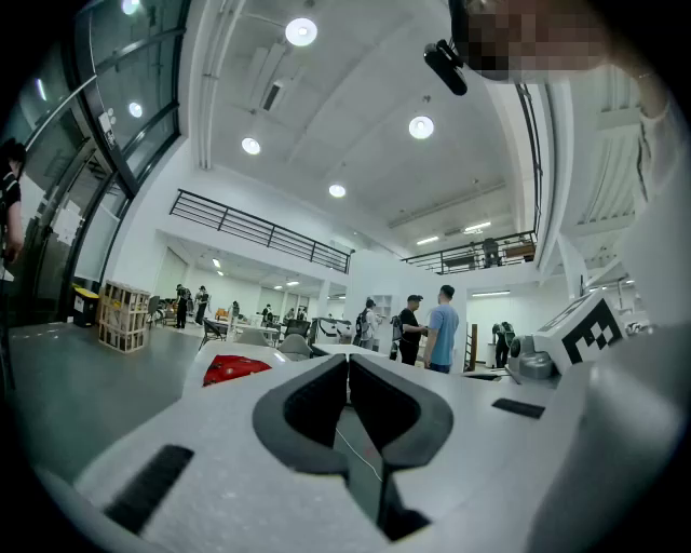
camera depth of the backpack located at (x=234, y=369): 512 millimetres
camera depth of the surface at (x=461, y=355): 2625 millimetres
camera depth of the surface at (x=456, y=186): 4676 millimetres
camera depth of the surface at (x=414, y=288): 3899 millimetres
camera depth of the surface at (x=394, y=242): 7993 millimetres
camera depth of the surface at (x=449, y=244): 7734 millimetres
